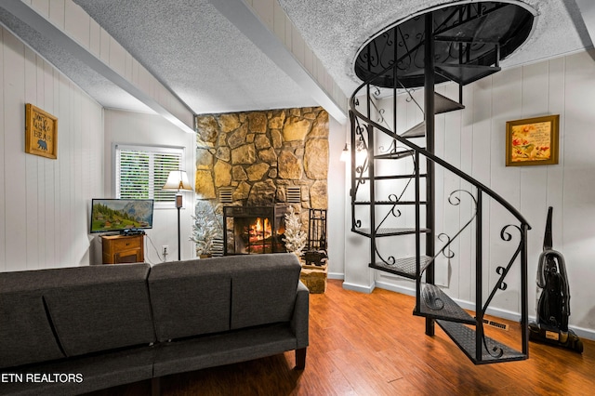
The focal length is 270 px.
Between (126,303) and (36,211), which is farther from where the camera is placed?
(36,211)

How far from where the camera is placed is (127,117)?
4145 mm

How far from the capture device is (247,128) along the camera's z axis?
173 inches

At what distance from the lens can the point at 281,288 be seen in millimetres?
1680

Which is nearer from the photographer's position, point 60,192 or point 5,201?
point 5,201

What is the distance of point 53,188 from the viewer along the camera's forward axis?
2.93m

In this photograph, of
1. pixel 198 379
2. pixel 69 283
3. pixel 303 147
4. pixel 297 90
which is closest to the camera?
pixel 69 283

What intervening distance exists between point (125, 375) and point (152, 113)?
13.0 ft

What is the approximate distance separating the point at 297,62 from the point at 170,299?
189 centimetres

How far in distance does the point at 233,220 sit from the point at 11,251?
2481mm

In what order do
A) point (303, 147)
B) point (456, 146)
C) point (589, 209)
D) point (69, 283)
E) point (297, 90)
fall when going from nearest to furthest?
point (69, 283), point (589, 209), point (456, 146), point (297, 90), point (303, 147)

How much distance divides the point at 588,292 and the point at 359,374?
2.18 metres

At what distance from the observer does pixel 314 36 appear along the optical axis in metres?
2.16

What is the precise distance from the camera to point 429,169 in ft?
7.40

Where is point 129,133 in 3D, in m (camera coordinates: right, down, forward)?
(-2.62, -1.01, 4.16)

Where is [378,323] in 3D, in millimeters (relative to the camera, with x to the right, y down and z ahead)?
(765, 1185, 2504)

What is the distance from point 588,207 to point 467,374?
5.93 feet

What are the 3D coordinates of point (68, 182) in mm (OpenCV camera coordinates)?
(-2760, -185, 3205)

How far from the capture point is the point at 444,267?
9.80 feet

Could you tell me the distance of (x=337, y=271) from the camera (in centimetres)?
391

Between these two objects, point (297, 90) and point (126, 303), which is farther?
point (297, 90)

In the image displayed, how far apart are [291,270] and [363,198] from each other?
206 cm

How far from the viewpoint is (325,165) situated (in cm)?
400
